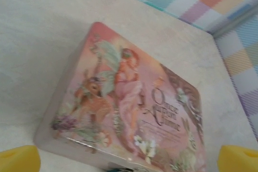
Operator: Does reaching the pink pictured tin at x=134, y=107 mean moving the hand left or right?
Robot: right
Operator: how much further does the gripper need to advance to be level with the pink pictured tin at x=134, y=107
Give it in inches. Digits only.
Robot: 5.8
